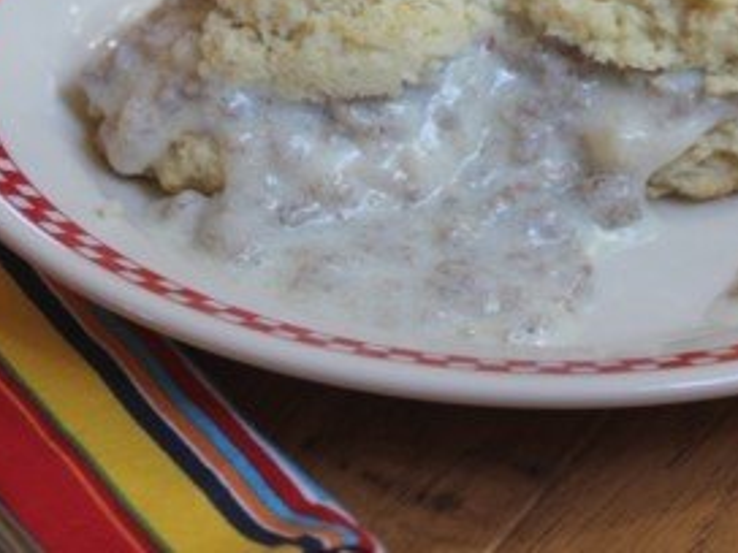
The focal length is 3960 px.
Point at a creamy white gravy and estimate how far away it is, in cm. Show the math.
Position in the image: (411, 180)
Edges: (107, 153), (644, 201)
Span in the image = sqrt((644 - 107)^2 + (201 - 153)^2) = 539 px
Actual span: about 11.2 cm
Depth = focal length * actual span / span in the image = 3960 * 11.2 / 539 = 82.3 cm
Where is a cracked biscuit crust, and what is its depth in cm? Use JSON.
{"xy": [337, 1], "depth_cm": 82.6}
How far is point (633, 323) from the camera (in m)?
0.81
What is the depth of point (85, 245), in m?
0.80
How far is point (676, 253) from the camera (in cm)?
82.4
